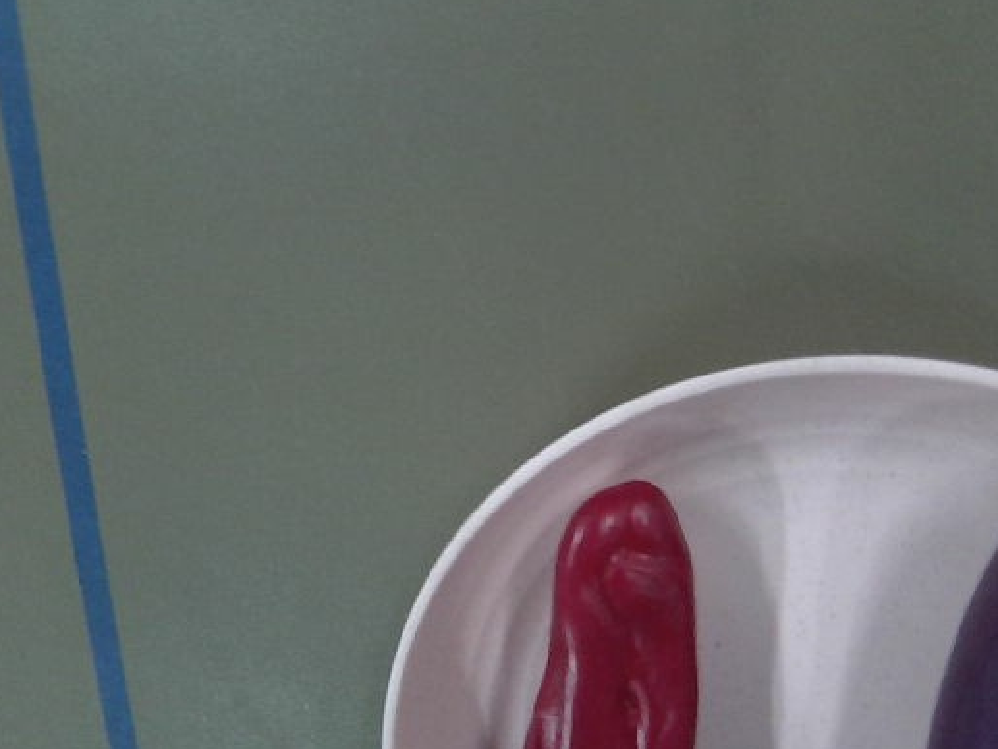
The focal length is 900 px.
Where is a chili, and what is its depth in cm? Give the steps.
Pixel: (618, 713)
Edges: (543, 678), (696, 692)
Size in the image = sqrt((696 - 543)^2 + (692 - 678)^2) = 154 px
Real size ≈ 3.3 cm
Depth = focal length * real size / size in the image = 900 * 3.3 / 154 = 19.3 cm
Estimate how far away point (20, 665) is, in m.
0.275
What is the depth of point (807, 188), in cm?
18.3
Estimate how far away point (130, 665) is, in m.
0.263
